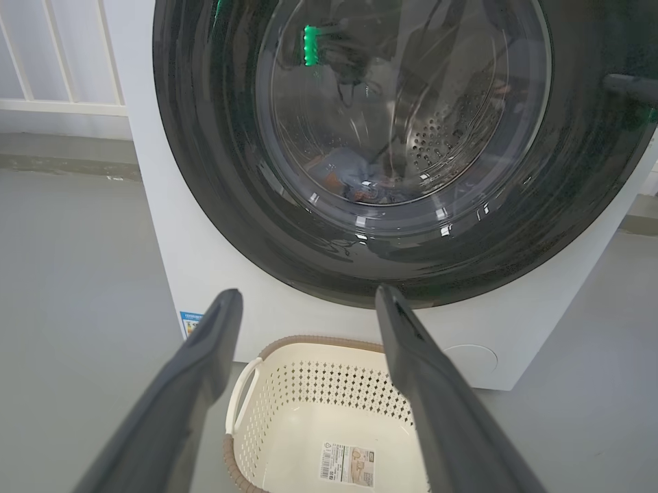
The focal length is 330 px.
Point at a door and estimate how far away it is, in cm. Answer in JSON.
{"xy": [210, 171], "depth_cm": 35.5}
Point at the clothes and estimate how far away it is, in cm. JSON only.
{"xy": [353, 182], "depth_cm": 40.1}
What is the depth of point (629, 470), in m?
0.462
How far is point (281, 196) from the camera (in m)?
0.392
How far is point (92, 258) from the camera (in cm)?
82.0
